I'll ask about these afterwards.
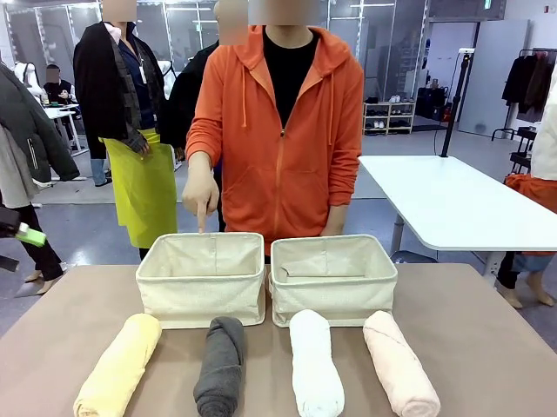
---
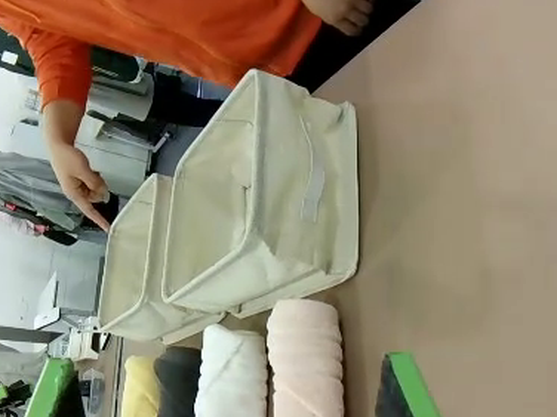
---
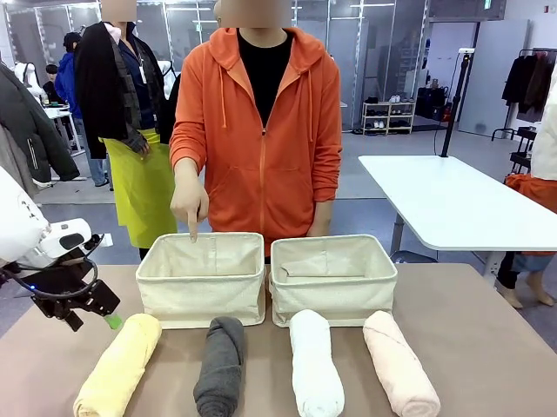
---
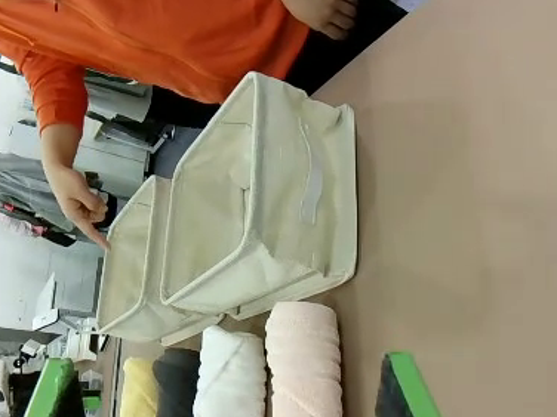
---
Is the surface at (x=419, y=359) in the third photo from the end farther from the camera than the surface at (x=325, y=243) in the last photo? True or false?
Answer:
False
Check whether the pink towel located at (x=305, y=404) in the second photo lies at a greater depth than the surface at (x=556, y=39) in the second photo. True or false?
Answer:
True
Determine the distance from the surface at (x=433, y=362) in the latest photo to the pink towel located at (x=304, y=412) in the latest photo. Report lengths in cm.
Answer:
13.2 centimetres
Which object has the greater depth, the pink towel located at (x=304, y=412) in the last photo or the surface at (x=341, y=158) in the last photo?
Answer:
The surface at (x=341, y=158) in the last photo
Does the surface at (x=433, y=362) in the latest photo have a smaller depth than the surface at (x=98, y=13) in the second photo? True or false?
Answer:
True
